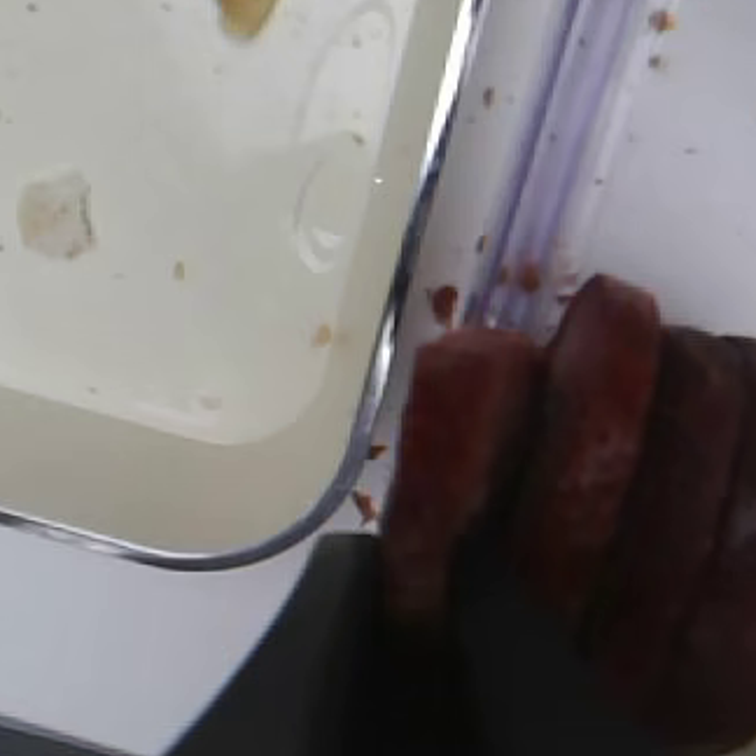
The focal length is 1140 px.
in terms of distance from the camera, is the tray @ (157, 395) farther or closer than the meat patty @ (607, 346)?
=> farther
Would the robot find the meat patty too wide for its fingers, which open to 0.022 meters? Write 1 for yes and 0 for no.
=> 0
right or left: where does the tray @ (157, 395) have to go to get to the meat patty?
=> right
